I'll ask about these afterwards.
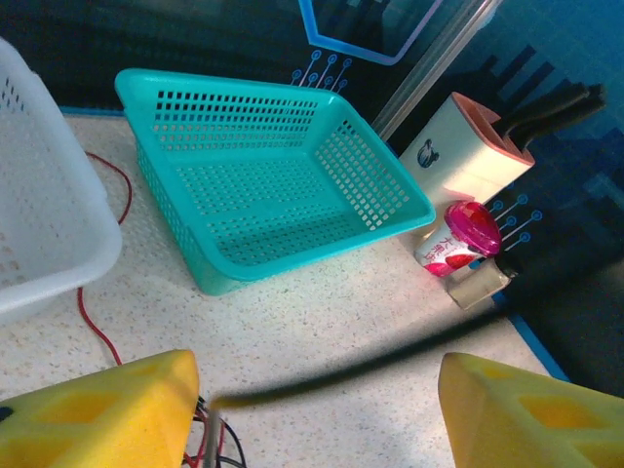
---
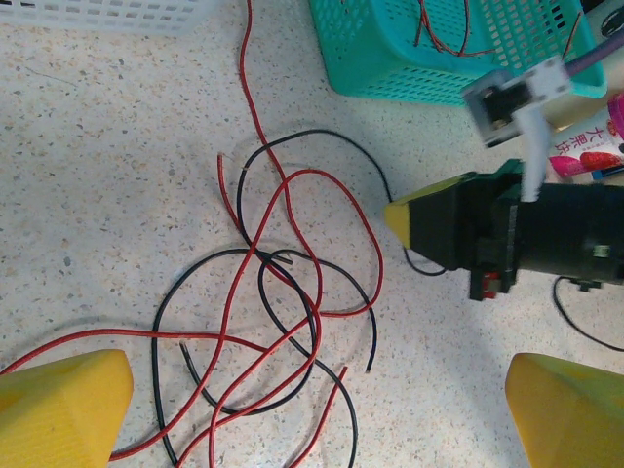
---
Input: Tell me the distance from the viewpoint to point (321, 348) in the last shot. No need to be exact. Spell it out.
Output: Twenty-nine centimetres.
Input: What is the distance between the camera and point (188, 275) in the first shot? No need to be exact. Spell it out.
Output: Forty centimetres.
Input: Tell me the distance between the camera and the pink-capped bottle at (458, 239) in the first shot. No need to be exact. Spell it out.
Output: Fifty-five centimetres.
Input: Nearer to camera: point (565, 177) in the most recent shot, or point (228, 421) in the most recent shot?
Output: Point (228, 421) in the most recent shot.
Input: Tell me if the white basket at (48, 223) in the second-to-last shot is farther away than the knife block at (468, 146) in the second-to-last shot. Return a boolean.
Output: False
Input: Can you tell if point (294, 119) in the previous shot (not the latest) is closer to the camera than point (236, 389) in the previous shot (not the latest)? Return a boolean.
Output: False
